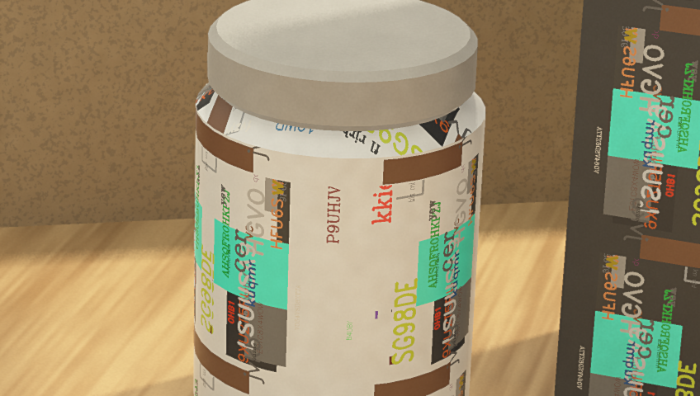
Query: I'd like to know the distance between pixel (625, 234) and the jar near (337, 200). Use millimetres.
Result: 82 millimeters
Query: Tell me how far into the scene the jar near (337, 200) sits, measured from the camera. Use millimetres.
Result: 564 millimeters
Query: distance camera pixel (625, 234)
Use millimetres.
Result: 601 millimeters
